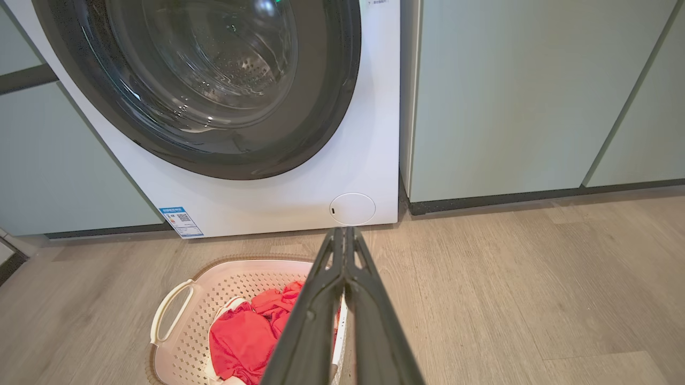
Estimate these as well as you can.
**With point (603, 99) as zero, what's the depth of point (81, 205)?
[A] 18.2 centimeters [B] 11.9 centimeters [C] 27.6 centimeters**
A

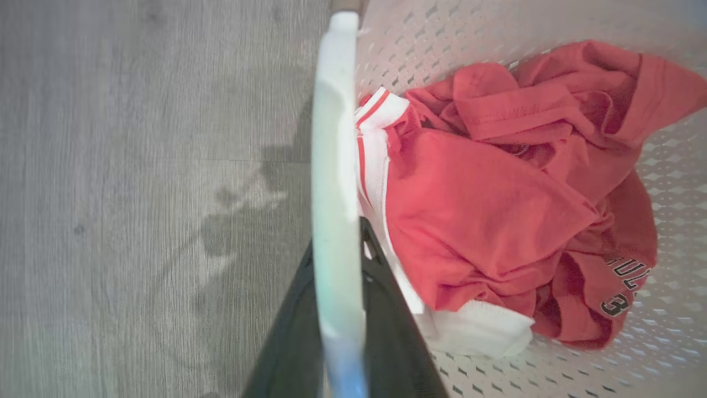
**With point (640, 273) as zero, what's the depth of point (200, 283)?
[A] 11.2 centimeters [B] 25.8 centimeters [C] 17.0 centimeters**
A

